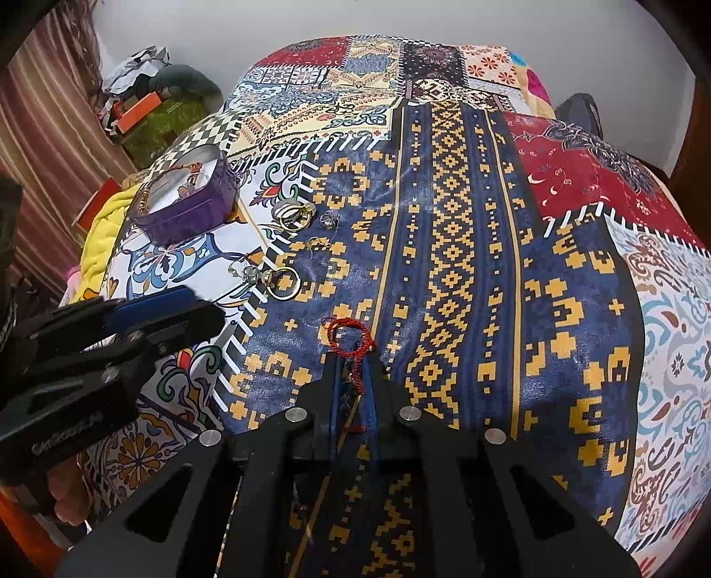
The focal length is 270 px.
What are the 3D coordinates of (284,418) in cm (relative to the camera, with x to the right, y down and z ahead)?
(-1.9, 3.7, 7.6)

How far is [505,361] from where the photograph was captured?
0.080 m

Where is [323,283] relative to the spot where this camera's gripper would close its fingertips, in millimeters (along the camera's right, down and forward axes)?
(-13, -42, 16)

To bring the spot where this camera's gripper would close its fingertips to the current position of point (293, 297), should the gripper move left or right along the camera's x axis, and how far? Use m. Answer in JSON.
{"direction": "left", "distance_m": 0.029}

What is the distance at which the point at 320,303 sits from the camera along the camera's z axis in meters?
0.140

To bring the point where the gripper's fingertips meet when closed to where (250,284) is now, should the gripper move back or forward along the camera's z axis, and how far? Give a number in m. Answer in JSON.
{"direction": "forward", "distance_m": 0.023}

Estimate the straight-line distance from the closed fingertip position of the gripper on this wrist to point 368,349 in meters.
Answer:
0.017

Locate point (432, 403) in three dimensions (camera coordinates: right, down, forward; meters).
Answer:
(0.032, 0.041, 0.093)

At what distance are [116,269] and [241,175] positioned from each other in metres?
0.149

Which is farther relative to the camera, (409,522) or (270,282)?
(270,282)

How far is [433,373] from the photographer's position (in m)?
0.099

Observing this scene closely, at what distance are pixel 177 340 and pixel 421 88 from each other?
575mm

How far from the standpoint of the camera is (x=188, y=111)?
1197 mm

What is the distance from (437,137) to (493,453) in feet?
0.634

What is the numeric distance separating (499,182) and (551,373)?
132mm

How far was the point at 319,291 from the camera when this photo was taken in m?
0.143

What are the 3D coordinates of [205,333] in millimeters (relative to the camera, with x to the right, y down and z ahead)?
(-68, 19, 119)

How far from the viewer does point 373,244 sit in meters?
0.153

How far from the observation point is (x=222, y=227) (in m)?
0.186

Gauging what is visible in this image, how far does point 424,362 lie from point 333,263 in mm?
73

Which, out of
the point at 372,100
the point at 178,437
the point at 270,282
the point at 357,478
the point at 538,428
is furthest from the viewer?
the point at 372,100

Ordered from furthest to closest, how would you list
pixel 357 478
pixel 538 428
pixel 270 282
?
pixel 270 282
pixel 357 478
pixel 538 428

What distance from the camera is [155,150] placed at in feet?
3.856

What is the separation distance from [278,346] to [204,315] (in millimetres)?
39

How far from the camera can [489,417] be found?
7.5cm

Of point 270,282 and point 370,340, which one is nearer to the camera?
point 370,340

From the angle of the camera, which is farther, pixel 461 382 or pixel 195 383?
pixel 195 383
